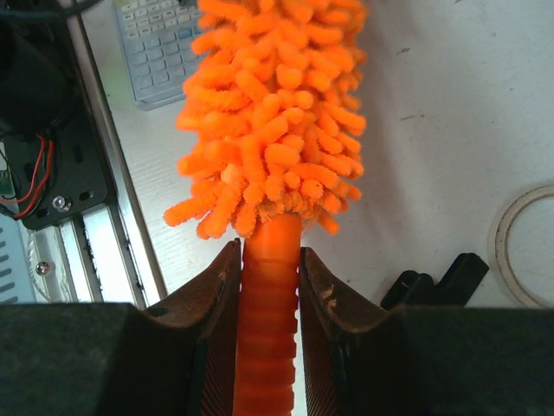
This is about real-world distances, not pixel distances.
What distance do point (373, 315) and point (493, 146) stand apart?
9.17 inches

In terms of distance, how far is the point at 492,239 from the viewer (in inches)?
9.25

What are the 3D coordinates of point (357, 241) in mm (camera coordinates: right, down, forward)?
(57, 21, 243)

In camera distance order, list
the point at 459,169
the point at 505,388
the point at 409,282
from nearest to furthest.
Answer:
the point at 505,388 < the point at 409,282 < the point at 459,169

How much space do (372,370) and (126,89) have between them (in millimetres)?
294

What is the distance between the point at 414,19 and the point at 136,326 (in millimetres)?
313

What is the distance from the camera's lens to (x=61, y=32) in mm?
285

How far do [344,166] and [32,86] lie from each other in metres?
0.23

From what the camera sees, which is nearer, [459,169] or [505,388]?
[505,388]

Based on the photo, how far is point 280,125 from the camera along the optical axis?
125mm

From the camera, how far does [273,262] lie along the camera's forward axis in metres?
0.13

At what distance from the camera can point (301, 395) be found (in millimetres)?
228

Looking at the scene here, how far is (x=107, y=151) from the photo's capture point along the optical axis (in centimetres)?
26.8

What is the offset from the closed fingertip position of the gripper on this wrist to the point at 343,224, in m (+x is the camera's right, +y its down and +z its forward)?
(0.050, -0.009, 0.096)

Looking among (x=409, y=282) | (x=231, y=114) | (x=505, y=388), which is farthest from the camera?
(x=409, y=282)

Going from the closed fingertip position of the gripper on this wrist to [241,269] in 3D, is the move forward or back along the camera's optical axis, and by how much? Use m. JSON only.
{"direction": "back", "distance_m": 0.022}

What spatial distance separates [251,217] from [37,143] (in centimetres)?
22.5

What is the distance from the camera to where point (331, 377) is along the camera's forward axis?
6.1 centimetres

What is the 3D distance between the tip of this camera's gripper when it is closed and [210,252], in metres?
0.11

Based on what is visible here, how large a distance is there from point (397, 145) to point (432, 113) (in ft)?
0.12

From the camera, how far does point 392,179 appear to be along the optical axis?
249 mm

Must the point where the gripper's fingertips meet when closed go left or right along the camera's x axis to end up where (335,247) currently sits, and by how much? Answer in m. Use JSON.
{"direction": "right", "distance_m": 0.044}

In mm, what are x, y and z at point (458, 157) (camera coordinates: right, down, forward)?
(133, -40, 249)

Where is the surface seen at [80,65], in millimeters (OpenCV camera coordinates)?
(-164, -122, 285)

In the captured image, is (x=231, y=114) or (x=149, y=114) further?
(x=149, y=114)

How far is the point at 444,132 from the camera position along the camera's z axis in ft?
0.83
